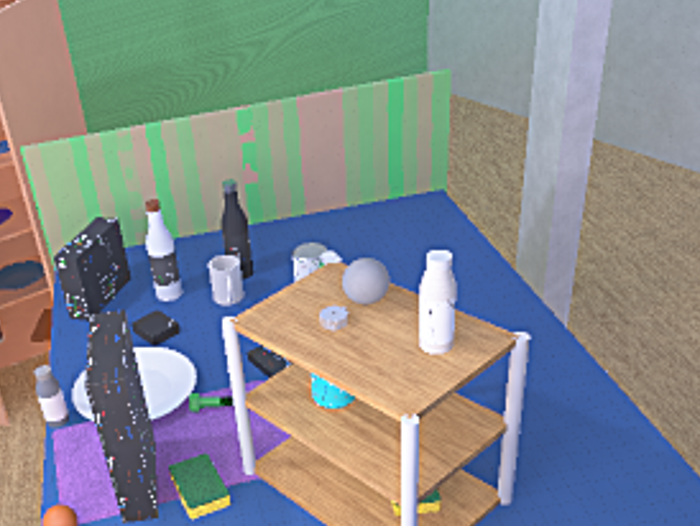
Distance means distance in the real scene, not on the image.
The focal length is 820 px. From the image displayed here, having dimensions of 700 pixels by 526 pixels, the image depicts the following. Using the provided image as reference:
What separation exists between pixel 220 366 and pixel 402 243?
1.933ft

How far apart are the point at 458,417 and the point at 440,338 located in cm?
18.0

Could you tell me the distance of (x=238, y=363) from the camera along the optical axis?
1.23 metres

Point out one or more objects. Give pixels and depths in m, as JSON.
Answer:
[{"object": "box", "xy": [93, 269], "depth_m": 1.751}, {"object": "bottle", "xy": [162, 254], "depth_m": 1.765}]

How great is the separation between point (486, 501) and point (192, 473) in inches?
18.02

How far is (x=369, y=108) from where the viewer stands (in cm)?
206.5

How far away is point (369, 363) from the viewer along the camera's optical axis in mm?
1097

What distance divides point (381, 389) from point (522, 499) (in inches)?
15.10

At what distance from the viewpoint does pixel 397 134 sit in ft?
6.95

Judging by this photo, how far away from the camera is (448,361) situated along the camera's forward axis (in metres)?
1.10

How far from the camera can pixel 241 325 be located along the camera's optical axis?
118.5 cm

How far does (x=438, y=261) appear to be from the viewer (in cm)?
104.9

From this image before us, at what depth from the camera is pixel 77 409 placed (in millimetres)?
1463

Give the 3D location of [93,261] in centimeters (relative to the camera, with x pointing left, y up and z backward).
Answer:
(55.7, 0.6, -174.9)

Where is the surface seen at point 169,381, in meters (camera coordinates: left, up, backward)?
(0.346, -0.230, -1.559)
